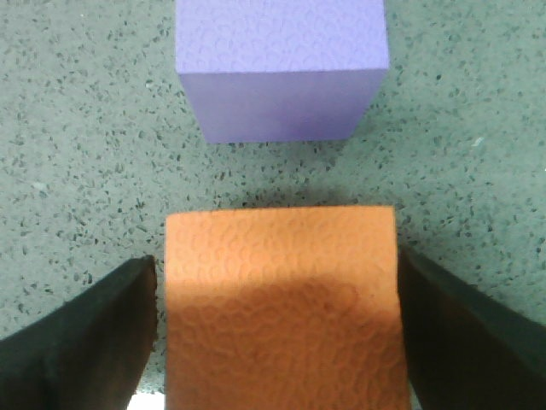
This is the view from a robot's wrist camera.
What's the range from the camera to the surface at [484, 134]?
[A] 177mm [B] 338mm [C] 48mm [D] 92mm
[A]
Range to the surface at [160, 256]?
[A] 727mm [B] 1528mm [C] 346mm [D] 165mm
[D]
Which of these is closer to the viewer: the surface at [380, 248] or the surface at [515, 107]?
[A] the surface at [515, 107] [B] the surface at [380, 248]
[B]
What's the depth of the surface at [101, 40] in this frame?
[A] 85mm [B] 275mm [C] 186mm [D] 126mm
[C]
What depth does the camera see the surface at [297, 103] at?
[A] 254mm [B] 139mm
[B]
